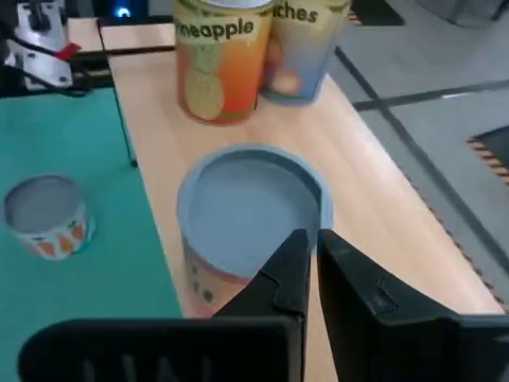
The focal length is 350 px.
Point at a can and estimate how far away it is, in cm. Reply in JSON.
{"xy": [222, 28], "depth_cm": 21.0}
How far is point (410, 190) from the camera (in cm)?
27.9
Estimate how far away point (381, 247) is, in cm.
24.3
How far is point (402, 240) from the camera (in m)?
0.250
